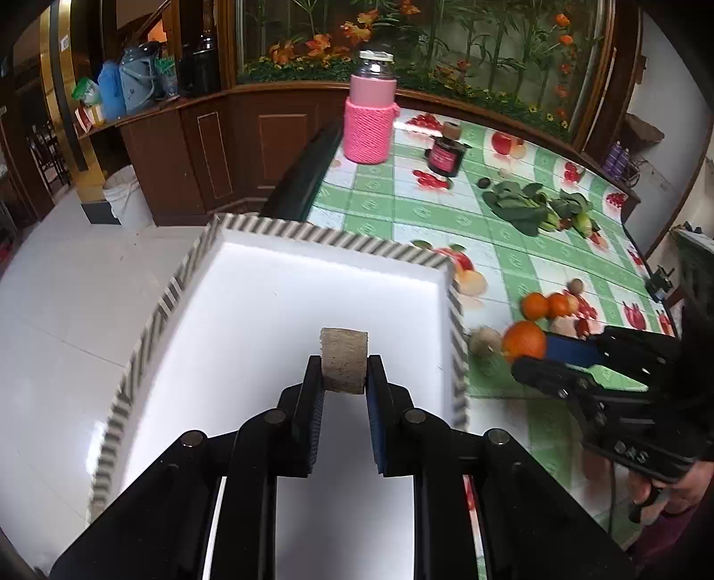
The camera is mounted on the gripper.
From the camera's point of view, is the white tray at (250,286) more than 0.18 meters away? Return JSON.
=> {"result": true}
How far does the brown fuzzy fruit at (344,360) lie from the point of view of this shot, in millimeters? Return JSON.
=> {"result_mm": 109}
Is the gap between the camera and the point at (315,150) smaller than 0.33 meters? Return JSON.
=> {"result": false}
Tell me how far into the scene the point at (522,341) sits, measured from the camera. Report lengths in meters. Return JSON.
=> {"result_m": 0.144}
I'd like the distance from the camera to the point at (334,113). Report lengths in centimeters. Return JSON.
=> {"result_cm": 102.5}
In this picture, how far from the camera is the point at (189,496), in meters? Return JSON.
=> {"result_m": 0.045}
